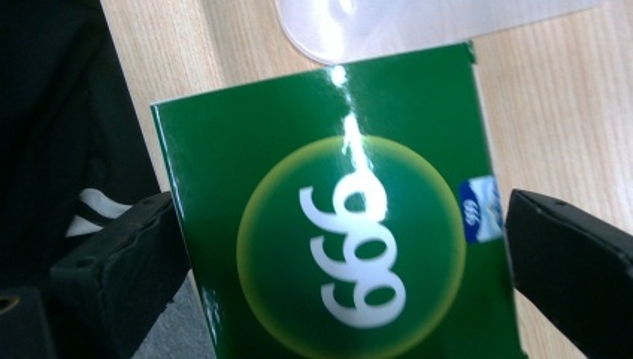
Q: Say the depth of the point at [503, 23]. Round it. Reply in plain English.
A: The point at [503, 23] lies at roughly 16 cm from the camera.
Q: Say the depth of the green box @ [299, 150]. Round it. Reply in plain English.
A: The green box @ [299, 150] lies at roughly 7 cm from the camera.
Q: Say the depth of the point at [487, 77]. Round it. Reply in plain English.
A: The point at [487, 77] lies at roughly 16 cm from the camera.
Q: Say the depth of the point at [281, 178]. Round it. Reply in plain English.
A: The point at [281, 178] lies at roughly 7 cm from the camera.
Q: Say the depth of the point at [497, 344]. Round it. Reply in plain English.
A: The point at [497, 344] lies at roughly 8 cm from the camera.
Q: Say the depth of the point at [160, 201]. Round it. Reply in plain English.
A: The point at [160, 201] lies at roughly 8 cm from the camera.
